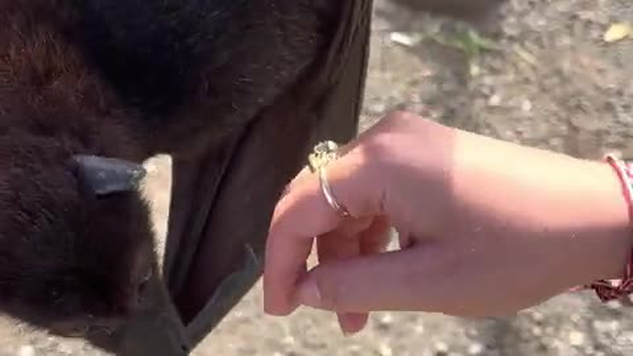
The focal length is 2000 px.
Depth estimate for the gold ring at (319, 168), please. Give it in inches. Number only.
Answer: 25.2
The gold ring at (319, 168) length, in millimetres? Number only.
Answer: 25
